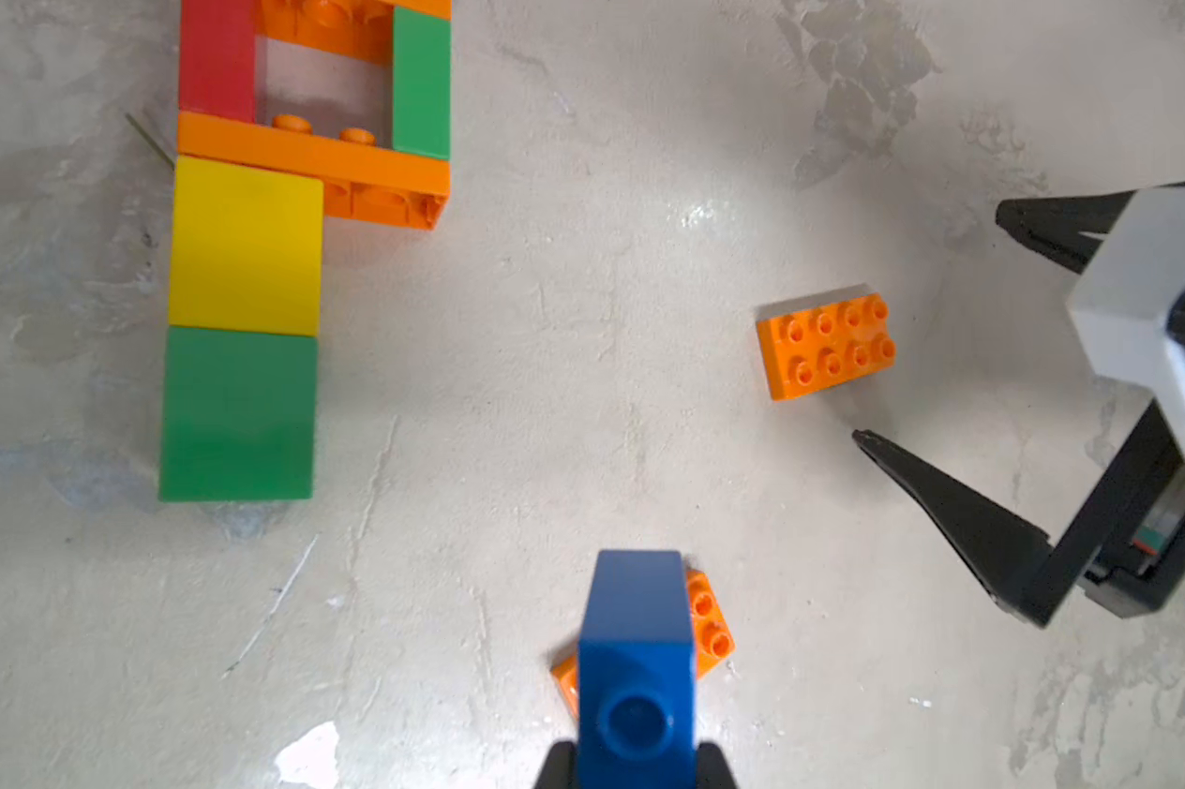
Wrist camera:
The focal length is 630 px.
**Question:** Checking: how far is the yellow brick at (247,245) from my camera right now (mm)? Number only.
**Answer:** 154

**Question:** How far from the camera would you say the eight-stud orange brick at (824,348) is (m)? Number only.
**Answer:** 0.262

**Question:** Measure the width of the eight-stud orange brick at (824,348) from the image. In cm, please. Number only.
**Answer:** 3.1

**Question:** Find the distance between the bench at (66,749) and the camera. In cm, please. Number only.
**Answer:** 15.7

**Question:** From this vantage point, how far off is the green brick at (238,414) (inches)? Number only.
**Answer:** 5.9

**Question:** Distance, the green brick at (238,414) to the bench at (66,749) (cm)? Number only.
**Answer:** 9.2

